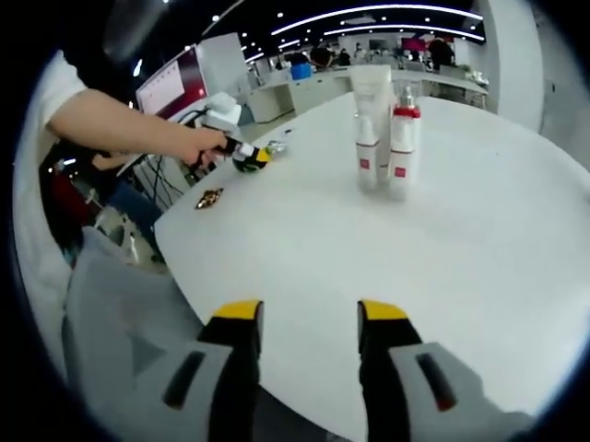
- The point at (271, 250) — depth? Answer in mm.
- Approximately 256 mm.
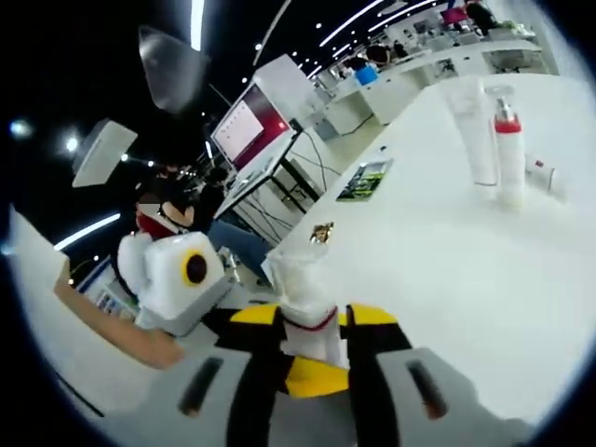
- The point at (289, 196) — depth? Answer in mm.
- Approximately 1817 mm.
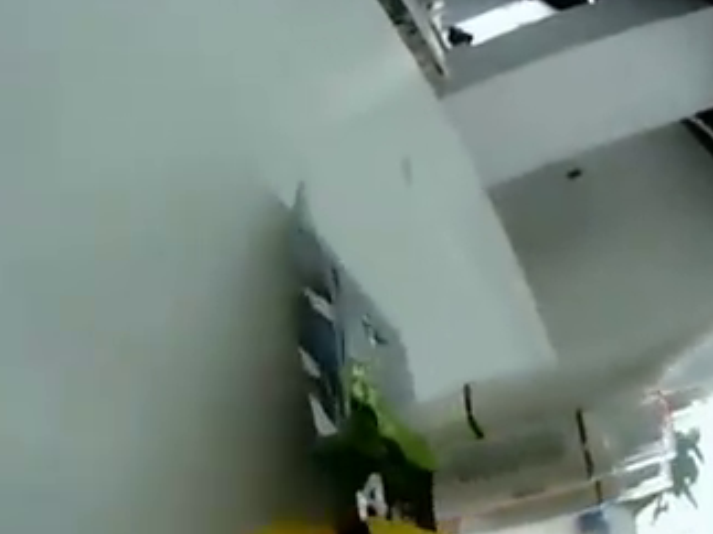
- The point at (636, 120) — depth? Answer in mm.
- Approximately 2351 mm.
